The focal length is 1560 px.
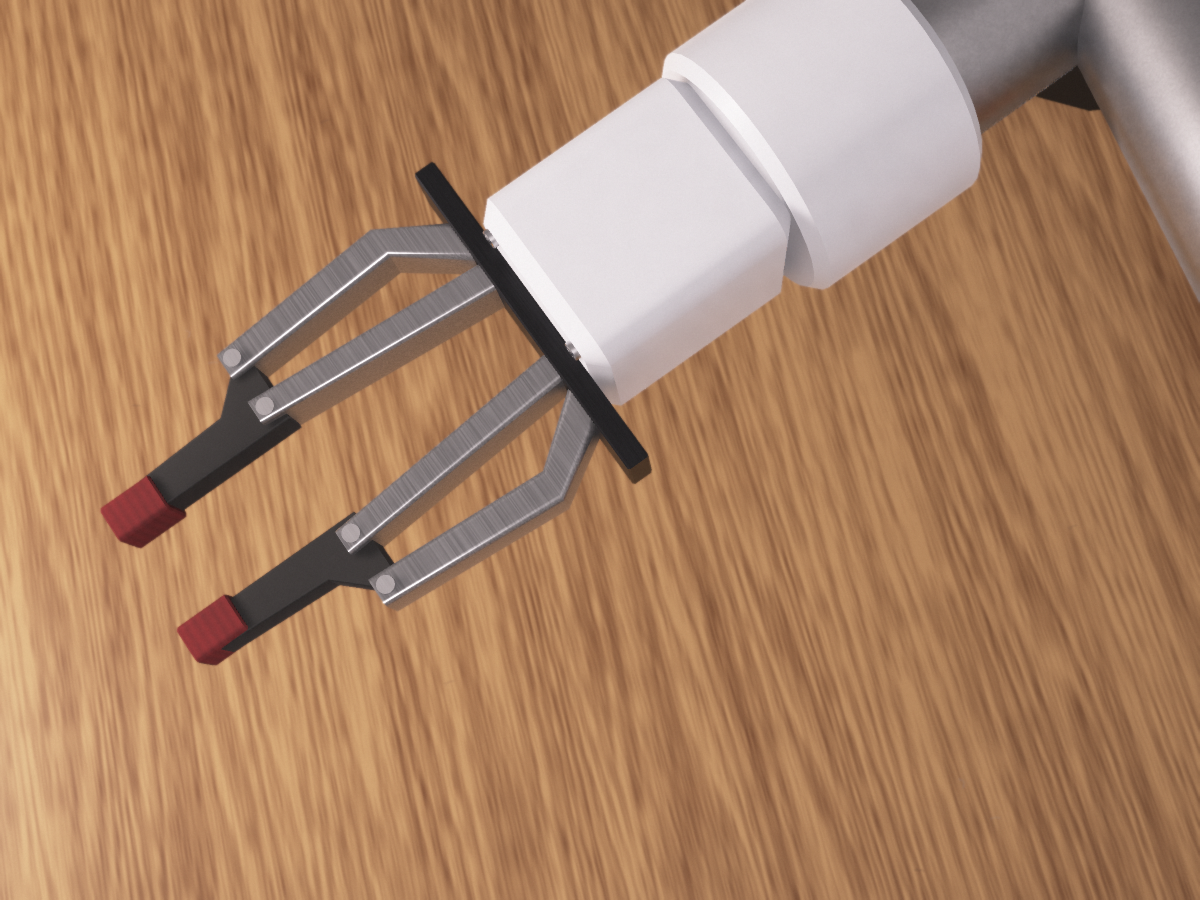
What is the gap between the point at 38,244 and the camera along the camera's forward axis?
667mm

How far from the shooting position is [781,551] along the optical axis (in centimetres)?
62.3

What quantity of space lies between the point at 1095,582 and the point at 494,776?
0.25 m

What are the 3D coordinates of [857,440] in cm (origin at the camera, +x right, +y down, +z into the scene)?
(10.5, -0.4, 63.8)

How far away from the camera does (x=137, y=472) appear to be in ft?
2.08

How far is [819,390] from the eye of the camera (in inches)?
25.38

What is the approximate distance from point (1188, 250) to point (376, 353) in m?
0.19

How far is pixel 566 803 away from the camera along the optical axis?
59.1 centimetres

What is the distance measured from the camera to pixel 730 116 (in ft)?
1.18

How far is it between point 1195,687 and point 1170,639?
0.02 metres

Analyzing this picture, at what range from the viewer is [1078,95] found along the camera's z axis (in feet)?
1.33

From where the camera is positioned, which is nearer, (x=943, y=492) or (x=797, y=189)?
(x=797, y=189)

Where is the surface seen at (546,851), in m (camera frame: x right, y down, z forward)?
(-0.020, 0.150, 0.586)

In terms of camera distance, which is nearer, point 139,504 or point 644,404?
point 139,504

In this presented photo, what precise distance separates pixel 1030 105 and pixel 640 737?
326mm

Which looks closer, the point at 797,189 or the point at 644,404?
the point at 797,189

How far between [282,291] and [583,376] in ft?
1.04

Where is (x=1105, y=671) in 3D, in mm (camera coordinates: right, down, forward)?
(196, 86, 607)

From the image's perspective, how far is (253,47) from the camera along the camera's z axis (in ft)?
2.29

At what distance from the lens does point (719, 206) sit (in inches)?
14.20

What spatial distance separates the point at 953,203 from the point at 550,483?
0.36 m
